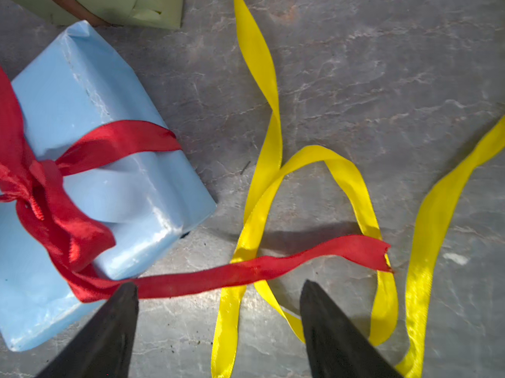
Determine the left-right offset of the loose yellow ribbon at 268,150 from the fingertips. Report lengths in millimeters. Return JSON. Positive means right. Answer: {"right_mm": 39}
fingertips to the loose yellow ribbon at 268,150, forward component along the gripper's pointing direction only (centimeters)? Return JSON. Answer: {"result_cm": 11.9}
